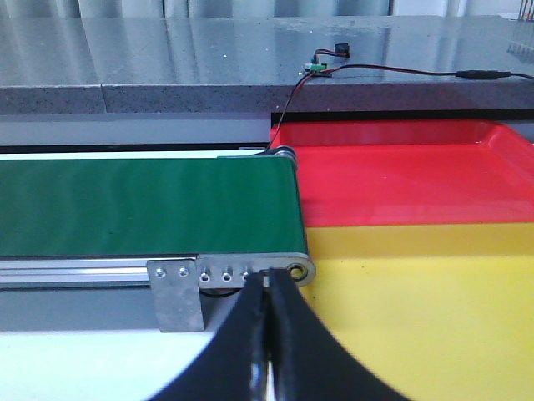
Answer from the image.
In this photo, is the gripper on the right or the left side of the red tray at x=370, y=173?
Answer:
left
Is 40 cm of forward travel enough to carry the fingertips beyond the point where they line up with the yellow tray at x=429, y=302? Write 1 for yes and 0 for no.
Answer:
1
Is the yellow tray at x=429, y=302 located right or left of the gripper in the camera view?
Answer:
right
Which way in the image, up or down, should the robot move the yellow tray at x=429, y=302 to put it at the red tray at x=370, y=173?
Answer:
up
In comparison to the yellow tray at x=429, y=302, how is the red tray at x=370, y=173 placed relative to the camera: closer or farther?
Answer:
farther
